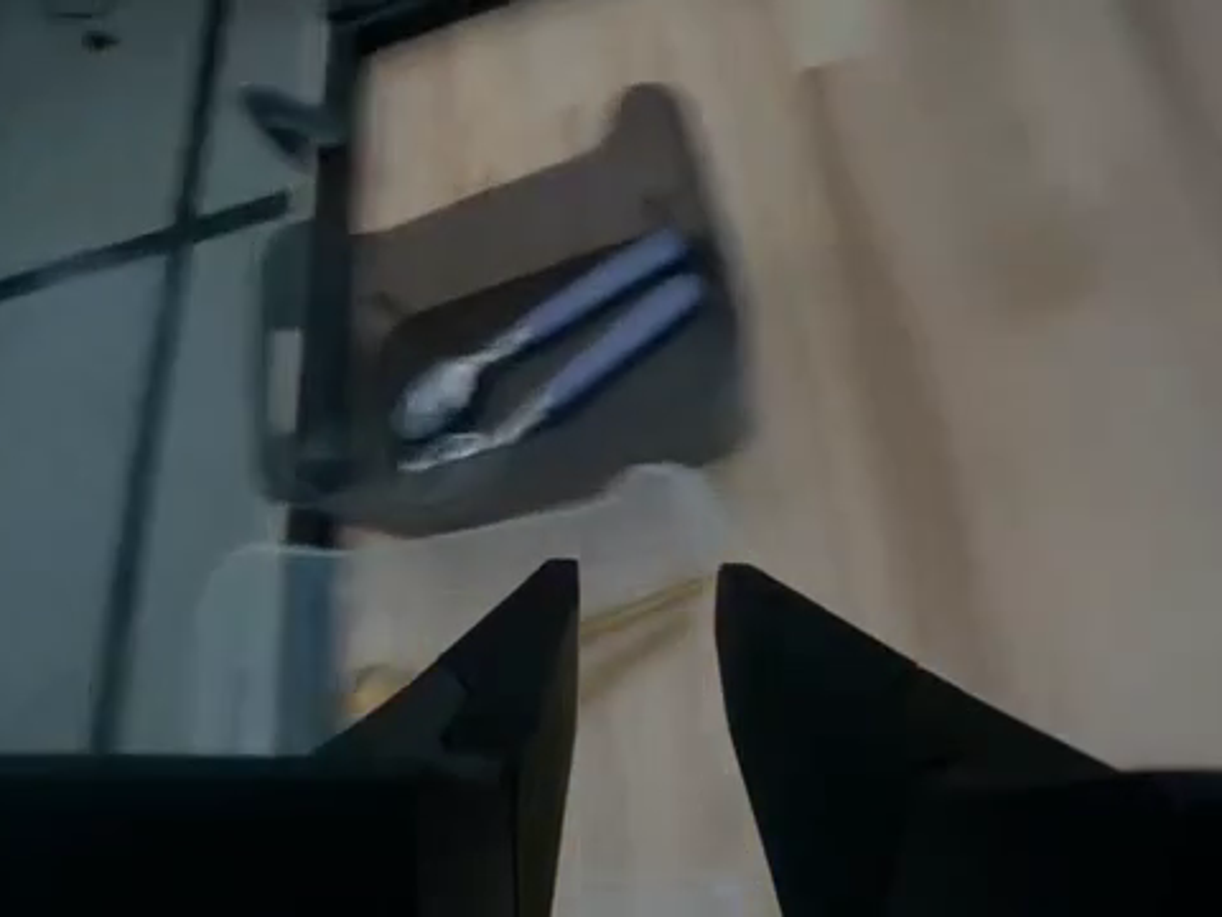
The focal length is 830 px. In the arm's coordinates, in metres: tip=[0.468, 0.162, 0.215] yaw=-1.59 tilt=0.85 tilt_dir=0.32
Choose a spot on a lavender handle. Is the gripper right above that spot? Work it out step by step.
Lavender handle: pixel (673, 296)
Where the gripper would land: (835, 760)
Error right in the picture ≈ -0.043 m
Error up in the picture ≈ 0.194 m
Picture right, in the arm's axes = (cos(yaw), sin(yaw)) = (cos(-1.59), sin(-1.59)) = (-0.019, -1.000)
Picture up, in the arm's axes = (-sin(yaw), cos(yaw)) = (1.000, -0.019)
Move = error right * picture right + error up * picture up = -0.043 * (-0.019, -1.000) + 0.194 * (1.000, -0.019) = (0.195, 0.039) m
Goal = tip + move = (0.468, 0.162) + (0.195, 0.039) = (0.663, 0.201) m
Length of the move = sqrt(0.195^2 + 0.039^2) = 0.199 m
Lined up (within 0.02 m)? 0.199 >= 0.02, so no
